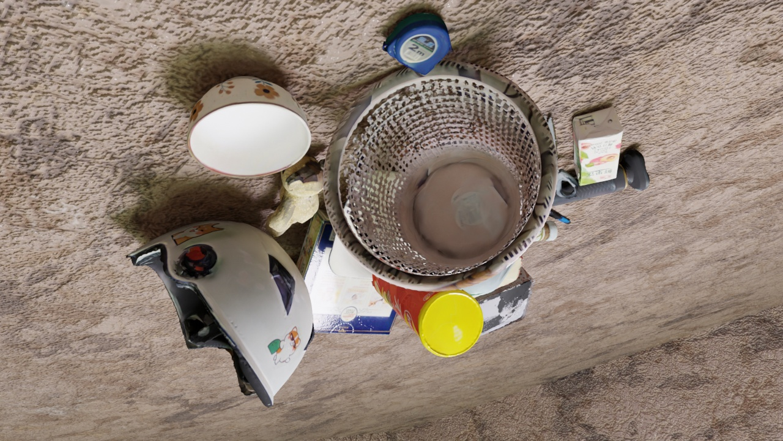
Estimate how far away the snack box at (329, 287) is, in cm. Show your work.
Opposite edges: (311, 218), (389, 333)
True size across the view ≈ 20.7 cm
Size in the image = √((389 − 311)² + (333 − 218)²) = 139 px
Focal length ≈ 560 px
Depth = focal length × true size ÷ size in the image = 560 × 20.7 ÷ 139 = 83.4 cm
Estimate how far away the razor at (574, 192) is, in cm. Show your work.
Opposite edges: (557, 182), (645, 167)
True size across the view ≈ 13.4 cm
Size in the image = √((645 − 557)² + (182 − 167)²) = 89 px
Depth = focal length × true size ÷ size in the image = 560 × 13.4 ÷ 89 = 84.3 cm
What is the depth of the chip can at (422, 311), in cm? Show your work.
Opposite edges: (376, 290), (481, 309)
True size across the view ≈ 12.9 cm
Size in the image = √((481 − 376)² + (309 − 290)²) = 107 px
Depth = focal length × true size ÷ size in the image = 560 × 12.9 ÷ 107 = 67.5 cm
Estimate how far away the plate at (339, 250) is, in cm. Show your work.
Opposite edges: (322, 161), (370, 278)
True size across the view ≈ 17.3 cm
Size in the image = √((370 − 322)² + (278 − 161)²) = 126 px
Depth = focal length × true size ÷ size in the image = 560 × 17.3 ÷ 126 = 76.9 cm
